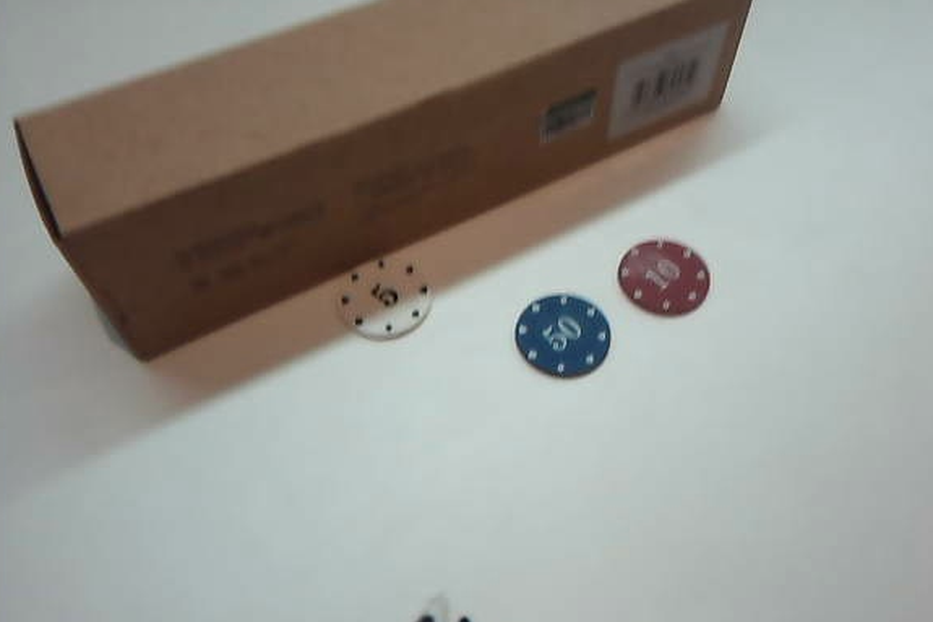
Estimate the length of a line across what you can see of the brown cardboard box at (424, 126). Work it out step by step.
Real span ≈ 28.9 cm
Opposite edges: (57, 246), (744, 23)
Span in pixels = √((744 − 57)² + (246 − 23)²) = 722 px
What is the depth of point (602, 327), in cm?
29.6
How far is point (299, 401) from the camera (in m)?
0.275
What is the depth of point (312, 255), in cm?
29.0
